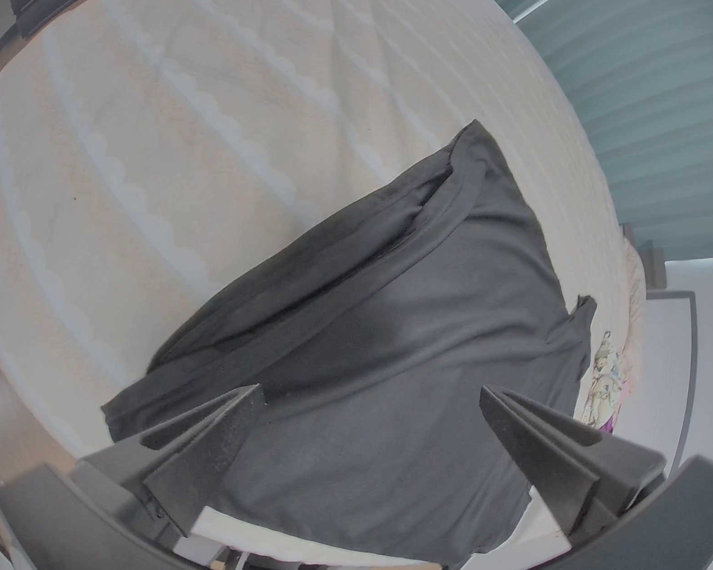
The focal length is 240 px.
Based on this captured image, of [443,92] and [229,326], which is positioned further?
[443,92]

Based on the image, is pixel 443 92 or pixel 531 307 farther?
pixel 531 307

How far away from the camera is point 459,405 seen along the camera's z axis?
0.20 m

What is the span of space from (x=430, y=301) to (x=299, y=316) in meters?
0.10

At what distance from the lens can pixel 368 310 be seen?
16.1cm

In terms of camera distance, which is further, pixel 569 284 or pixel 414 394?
pixel 569 284

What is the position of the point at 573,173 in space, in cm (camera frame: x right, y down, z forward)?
(54.0, -27.8, 40.9)

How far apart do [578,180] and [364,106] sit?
637 millimetres

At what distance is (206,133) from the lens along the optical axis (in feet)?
0.41

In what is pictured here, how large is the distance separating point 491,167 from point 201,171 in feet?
0.92

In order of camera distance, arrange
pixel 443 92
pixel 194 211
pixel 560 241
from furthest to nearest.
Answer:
1. pixel 560 241
2. pixel 443 92
3. pixel 194 211

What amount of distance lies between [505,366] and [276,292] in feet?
0.83

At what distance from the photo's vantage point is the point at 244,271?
13.6 centimetres

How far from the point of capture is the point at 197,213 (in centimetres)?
12.5

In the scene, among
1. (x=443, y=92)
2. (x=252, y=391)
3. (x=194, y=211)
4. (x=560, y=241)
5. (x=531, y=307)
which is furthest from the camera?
(x=560, y=241)

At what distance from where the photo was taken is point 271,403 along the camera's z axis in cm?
13.1

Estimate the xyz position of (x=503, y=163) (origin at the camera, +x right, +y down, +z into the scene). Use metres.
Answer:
(0.183, -0.151, 0.239)

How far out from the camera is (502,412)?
0.07 metres

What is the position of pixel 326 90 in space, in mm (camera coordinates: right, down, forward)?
(-27, -159, 158)

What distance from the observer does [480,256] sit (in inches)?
8.46

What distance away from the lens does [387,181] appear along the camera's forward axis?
0.585ft

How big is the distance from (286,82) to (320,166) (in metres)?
0.08

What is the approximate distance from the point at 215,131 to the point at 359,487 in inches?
11.05
